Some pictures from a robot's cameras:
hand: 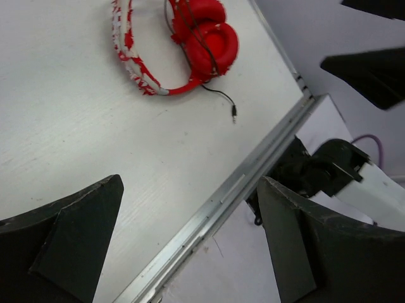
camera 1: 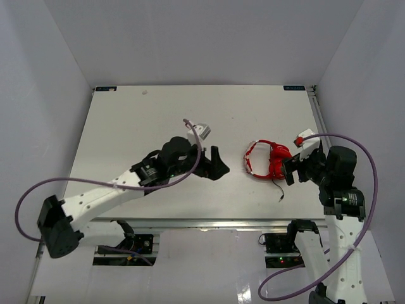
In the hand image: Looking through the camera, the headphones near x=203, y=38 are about 38.6 centimeters away.
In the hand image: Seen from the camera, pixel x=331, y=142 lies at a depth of 39.8 centimeters.
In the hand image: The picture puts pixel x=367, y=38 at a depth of 51.8 centimeters.
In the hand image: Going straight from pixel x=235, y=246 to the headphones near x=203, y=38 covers 34.6 centimeters.
